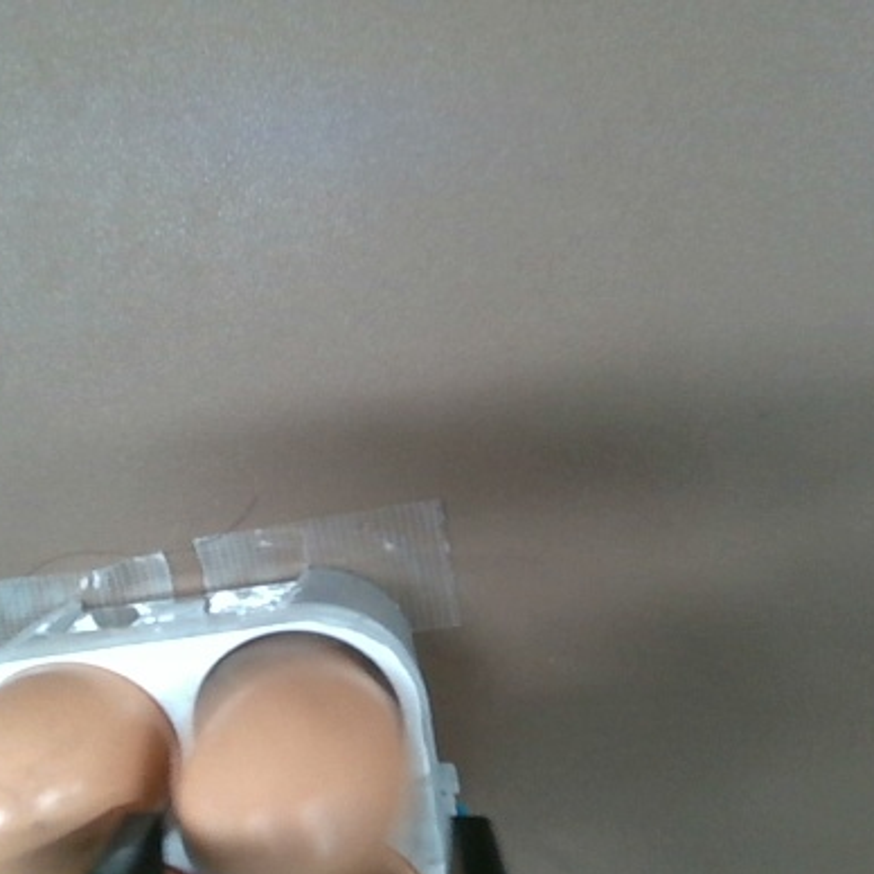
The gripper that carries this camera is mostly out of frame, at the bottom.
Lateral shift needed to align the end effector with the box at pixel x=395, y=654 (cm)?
Maybe 1.6 centimetres right.
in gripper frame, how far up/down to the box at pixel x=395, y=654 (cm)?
Go 3.8 centimetres up.
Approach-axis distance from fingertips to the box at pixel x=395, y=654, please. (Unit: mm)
About 8 millimetres.
